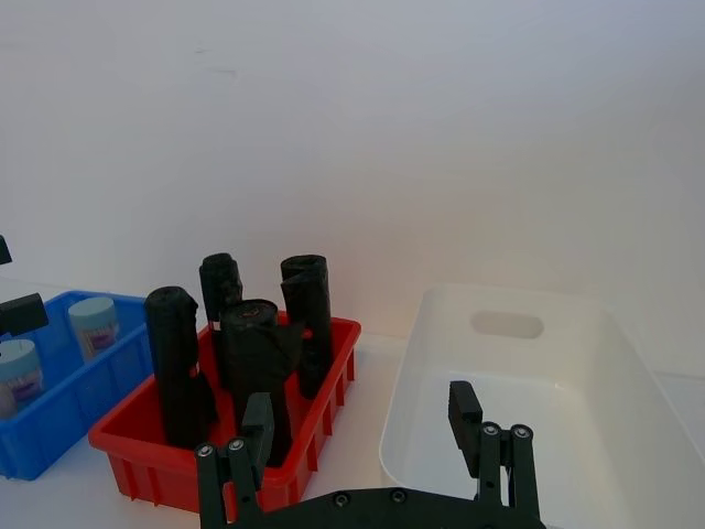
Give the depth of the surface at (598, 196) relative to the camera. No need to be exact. 19 inches
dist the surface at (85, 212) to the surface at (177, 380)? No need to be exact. 18 inches
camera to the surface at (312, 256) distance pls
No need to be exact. 18 inches
